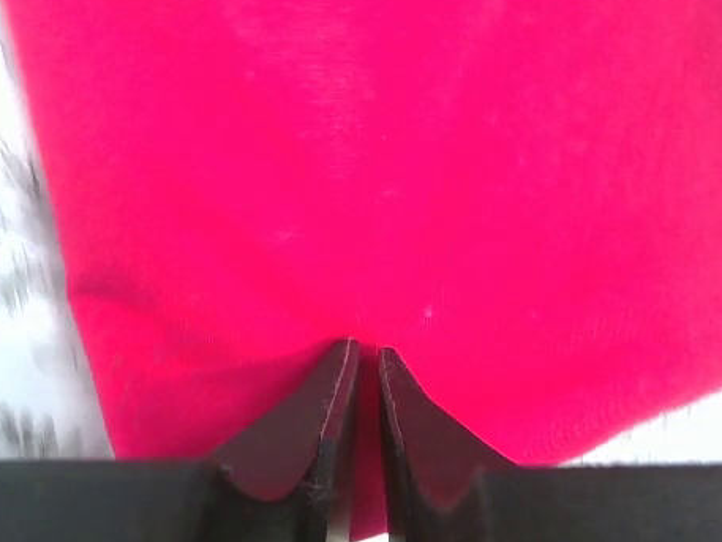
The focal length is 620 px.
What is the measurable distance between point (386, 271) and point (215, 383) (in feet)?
0.156

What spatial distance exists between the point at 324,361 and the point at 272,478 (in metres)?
0.057

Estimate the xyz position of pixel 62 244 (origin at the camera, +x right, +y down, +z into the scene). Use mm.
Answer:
(-61, -5, 126)

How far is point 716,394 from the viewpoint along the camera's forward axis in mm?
196

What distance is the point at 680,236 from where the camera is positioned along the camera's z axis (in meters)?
0.182

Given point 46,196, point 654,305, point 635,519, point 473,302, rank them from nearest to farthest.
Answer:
point 635,519, point 46,196, point 473,302, point 654,305

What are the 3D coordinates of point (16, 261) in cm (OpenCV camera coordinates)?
(-7.4, -0.2, 13.2)

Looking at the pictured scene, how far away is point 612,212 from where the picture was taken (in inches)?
6.78

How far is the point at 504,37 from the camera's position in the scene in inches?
6.28

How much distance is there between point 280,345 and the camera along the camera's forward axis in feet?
0.464

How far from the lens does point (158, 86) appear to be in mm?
133

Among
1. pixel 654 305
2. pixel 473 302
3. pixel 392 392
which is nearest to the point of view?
pixel 392 392

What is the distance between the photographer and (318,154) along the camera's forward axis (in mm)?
145

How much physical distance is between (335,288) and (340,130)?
3.7cm

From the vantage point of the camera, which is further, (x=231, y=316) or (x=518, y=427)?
(x=518, y=427)

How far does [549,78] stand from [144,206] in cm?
10.7

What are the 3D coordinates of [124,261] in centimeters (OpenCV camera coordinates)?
(-5.0, -0.2, 13.0)

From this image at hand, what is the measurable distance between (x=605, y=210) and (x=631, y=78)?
1.49 inches

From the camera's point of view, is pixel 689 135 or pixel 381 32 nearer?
pixel 381 32

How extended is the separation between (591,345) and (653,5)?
9.7 centimetres

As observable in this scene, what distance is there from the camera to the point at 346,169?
14.7 centimetres

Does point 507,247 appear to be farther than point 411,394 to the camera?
Yes

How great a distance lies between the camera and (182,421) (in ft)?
0.438
